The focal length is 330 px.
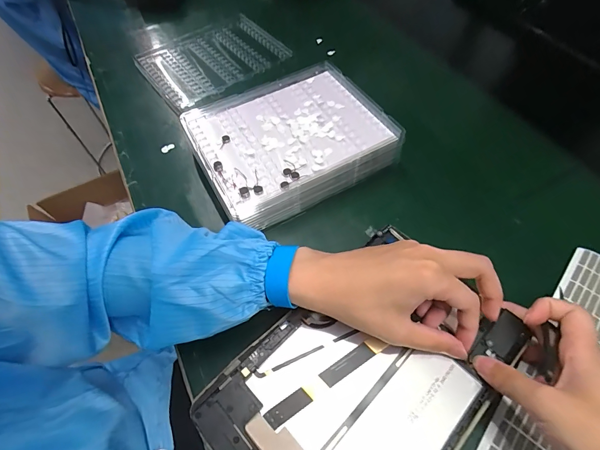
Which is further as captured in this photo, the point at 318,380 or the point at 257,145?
the point at 257,145

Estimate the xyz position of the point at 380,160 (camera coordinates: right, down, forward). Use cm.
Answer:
(9.4, -7.5, 38.8)

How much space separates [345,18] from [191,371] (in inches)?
28.02

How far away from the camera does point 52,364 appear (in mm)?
300

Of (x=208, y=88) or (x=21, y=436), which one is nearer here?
(x=21, y=436)

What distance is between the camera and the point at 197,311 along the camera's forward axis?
0.830 ft

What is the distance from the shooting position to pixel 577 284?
322 mm

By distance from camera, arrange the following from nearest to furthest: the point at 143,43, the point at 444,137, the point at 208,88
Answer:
1. the point at 208,88
2. the point at 143,43
3. the point at 444,137

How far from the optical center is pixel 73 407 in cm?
29.8

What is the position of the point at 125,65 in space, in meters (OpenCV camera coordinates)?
(-0.302, -0.276, 0.575)

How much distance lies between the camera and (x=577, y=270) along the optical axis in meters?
0.329

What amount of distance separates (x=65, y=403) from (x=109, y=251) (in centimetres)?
14.1

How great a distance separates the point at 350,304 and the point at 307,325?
5.6 cm

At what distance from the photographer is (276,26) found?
644mm

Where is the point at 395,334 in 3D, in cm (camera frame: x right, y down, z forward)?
(7.1, 8.2, 24.9)

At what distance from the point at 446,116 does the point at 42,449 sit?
32.96 inches

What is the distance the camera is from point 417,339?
0.819 ft

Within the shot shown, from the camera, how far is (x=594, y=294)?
1.041 ft

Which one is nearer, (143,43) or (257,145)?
(257,145)

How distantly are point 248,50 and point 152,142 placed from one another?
242 mm

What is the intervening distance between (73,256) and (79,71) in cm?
97.2

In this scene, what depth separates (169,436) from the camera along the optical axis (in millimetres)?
363

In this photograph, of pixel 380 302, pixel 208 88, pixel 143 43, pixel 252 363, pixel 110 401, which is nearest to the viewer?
pixel 380 302
